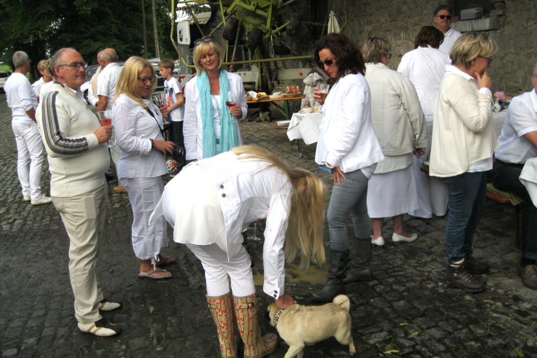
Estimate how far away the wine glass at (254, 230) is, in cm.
515.2
